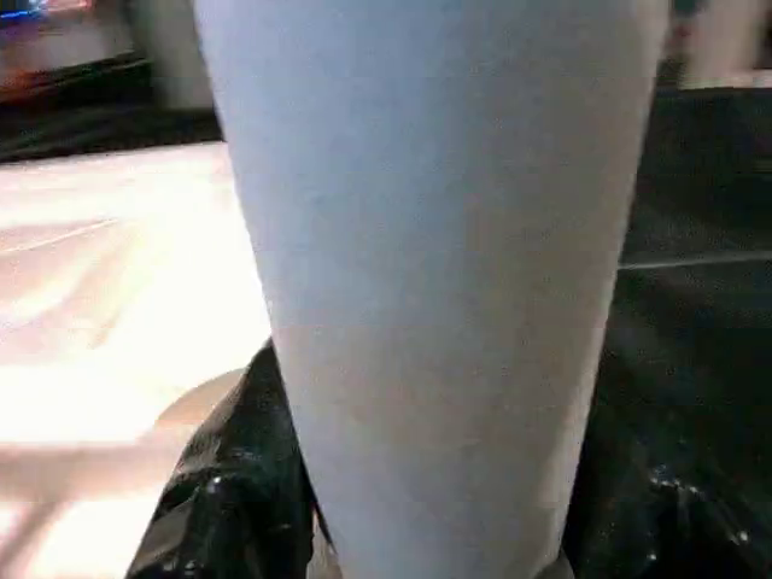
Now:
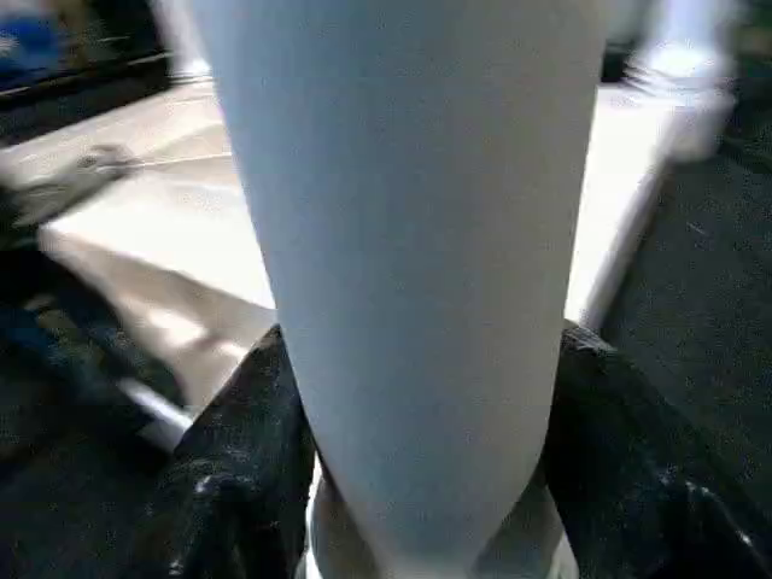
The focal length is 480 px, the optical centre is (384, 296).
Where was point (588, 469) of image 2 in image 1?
on the gripper
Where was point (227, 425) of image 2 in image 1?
on the gripper
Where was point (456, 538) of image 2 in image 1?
out of view
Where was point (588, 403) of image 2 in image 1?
on the gripper
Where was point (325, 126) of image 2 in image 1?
out of view
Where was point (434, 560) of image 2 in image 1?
out of view
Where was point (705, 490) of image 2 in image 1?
on the gripper
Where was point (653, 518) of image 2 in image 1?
on the gripper
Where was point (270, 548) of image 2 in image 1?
on the gripper
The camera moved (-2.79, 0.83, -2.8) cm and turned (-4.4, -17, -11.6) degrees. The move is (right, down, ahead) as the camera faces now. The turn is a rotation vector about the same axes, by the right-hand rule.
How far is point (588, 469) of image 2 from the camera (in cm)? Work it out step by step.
Match in image 1: it moves with the camera, so can't triangulate
Depth by eye ≈ 7.1 cm
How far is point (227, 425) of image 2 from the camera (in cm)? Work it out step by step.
Match in image 1: it moves with the camera, so can't triangulate
Depth by eye ≈ 6.5 cm
